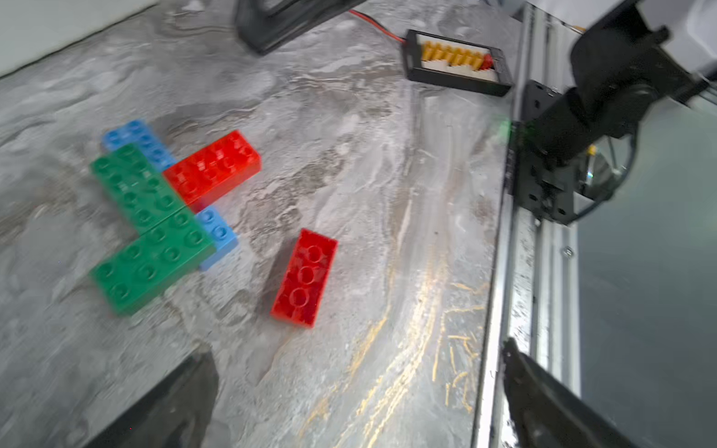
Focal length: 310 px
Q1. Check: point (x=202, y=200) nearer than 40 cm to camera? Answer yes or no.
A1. yes

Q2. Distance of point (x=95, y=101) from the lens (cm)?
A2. About 26.4 cm from the camera.

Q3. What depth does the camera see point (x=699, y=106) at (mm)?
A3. 517 mm.

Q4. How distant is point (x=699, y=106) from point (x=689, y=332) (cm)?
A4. Roughly 42.8 cm in a straight line.

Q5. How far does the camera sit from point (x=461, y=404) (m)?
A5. About 0.251 m.

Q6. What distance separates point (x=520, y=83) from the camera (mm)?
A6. About 419 mm from the camera.

